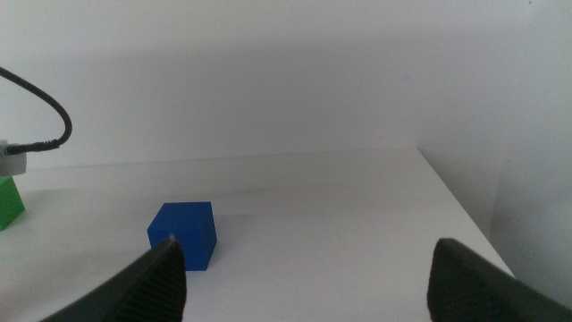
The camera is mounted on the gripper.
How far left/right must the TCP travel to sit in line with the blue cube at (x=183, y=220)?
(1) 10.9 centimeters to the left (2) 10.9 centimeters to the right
(1)
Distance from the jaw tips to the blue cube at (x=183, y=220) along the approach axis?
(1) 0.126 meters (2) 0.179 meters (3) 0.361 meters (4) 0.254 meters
(4)
